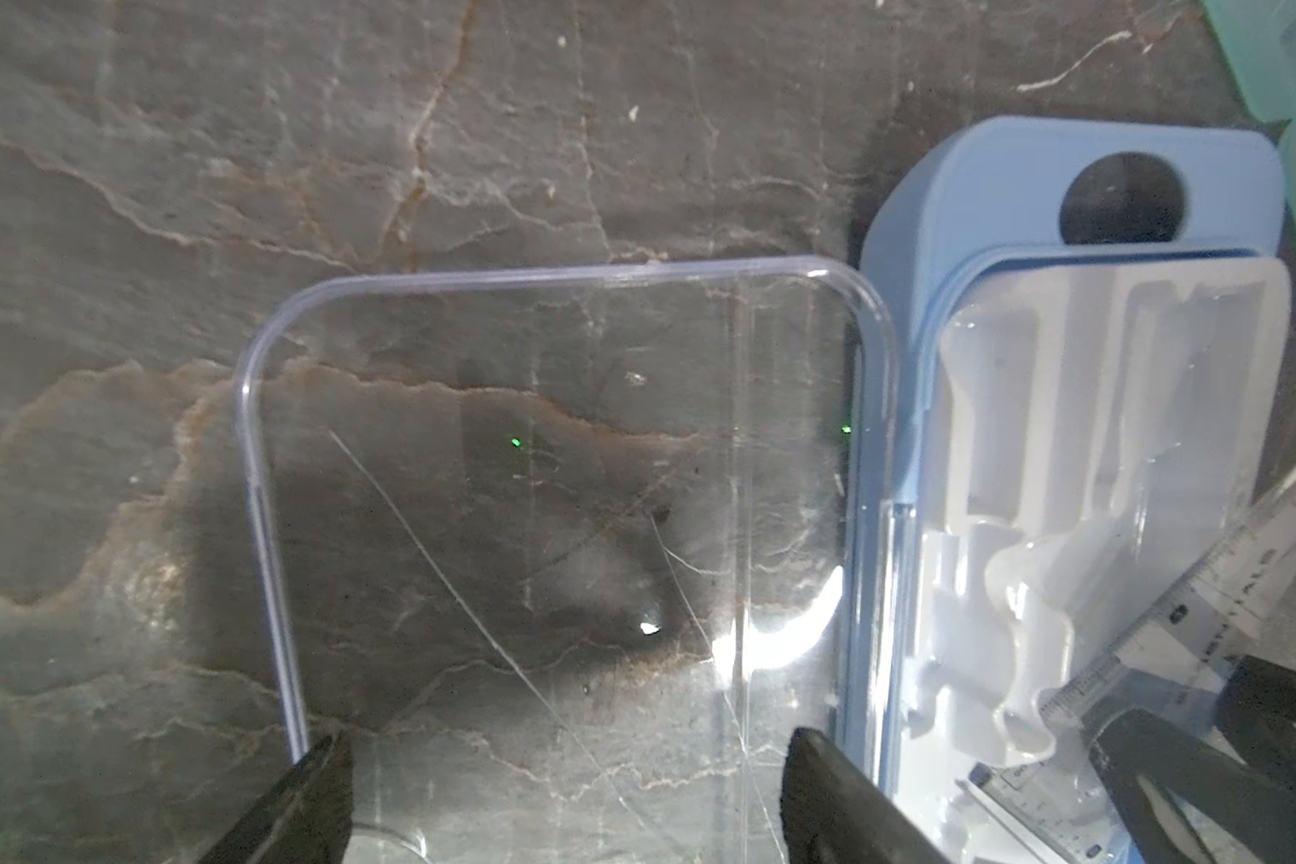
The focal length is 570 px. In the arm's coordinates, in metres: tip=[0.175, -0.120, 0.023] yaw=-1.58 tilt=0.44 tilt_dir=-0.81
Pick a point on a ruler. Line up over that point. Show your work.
Ruler: pixel (1169, 660)
Where the gripper would land: (544, 725)
Offset right in the picture ≈ 0.138 m
Offset up in the picture ≈ 0.001 m
Picture right, in the arm's axes = (cos(yaw), sin(yaw)) = (cos(-1.58), sin(-1.58)) = (-0.009, -1.000)
Picture up, in the arm's axes = (-sin(yaw), cos(yaw)) = (1.000, -0.009)
Move = offset right × picture right + offset up × picture up = 0.138 × (-0.009, -1.000) + 0.001 × (1.000, -0.009) = (0.000, -0.138) m
Target = tip + move = (0.175, -0.120) + (0.000, -0.138) = (0.175, -0.258) m
Distance to move = √(0.000² + (-0.138)²) = 0.138 m
Lined up before the move (within 0.02 m)? 0.138 ≥ 0.02, so no
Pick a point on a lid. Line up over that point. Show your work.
Lid: pixel (566, 468)
Where the gripper would land: (544, 725)
Offset right in the picture ≈ 0.004 m
Offset up in the picture ≈ 0.047 m
Picture right, in the arm's axes = (cos(yaw), sin(yaw)) = (cos(-1.58), sin(-1.58)) = (-0.009, -1.000)
Picture up, in the arm's axes = (-sin(yaw), cos(yaw)) = (1.000, -0.009)
Move = offset right × picture right + offset up × picture up = 0.004 × (-0.009, -1.000) + 0.047 × (1.000, -0.009) = (0.047, -0.004) m
Target = tip + move = (0.175, -0.120) + (0.047, -0.004) = (0.222, -0.124) m
Distance to move = √(0.047² + (-0.004)²) = 0.047 m
Lined up before the move (within 0.02 m)? 0.047 ≥ 0.02, so no
